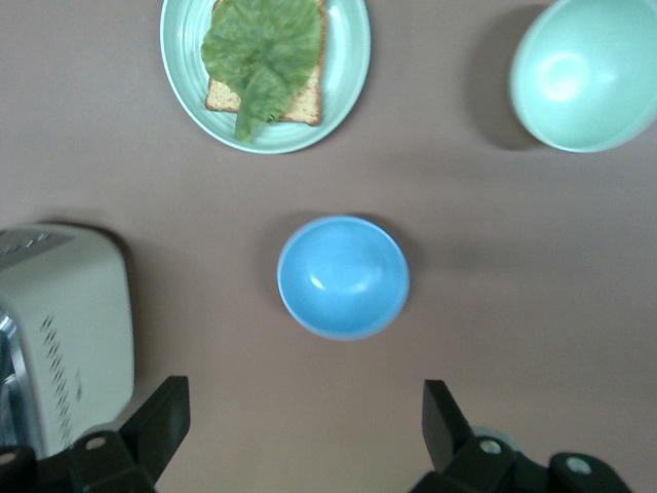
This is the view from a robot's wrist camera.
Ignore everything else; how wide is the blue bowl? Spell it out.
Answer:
Fourteen centimetres
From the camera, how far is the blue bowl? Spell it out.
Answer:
Forty-six centimetres
